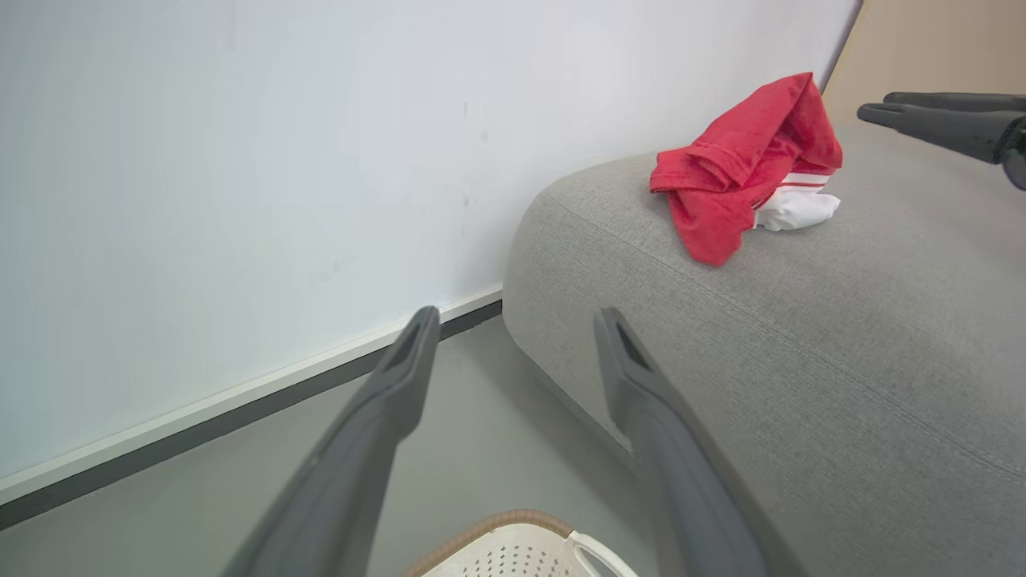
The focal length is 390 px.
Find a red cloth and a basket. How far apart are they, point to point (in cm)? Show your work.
Red cloth: pixel (771, 139), depth ~ 35.2 cm
Basket: pixel (522, 543), depth ~ 35.6 cm
Offset in the image plane ~ 44.4 cm
Depth offset = 35.6 - 35.2 = 0.4 cm
Straight-line distance = sqrt(offset in the image plane**2 + depth offset**2) = sqrt(44.4**2 + 0.4**2) = 44.4 cm
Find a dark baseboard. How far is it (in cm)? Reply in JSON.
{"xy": [187, 439], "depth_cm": 47.2}
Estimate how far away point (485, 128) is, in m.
0.53
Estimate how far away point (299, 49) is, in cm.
35.3
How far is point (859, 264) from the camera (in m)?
0.34
